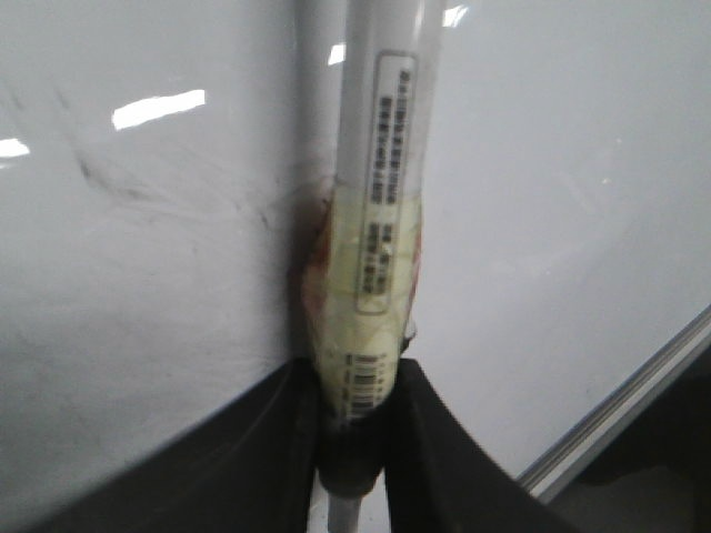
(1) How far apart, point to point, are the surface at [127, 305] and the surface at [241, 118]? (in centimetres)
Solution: 3.8 cm
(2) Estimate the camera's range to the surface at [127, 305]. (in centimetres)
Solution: 9.5 cm
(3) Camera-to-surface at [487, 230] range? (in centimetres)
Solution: 14.4 cm
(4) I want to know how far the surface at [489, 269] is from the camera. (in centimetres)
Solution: 14.9 cm
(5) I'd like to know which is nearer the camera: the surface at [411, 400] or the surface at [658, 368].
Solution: The surface at [411, 400]
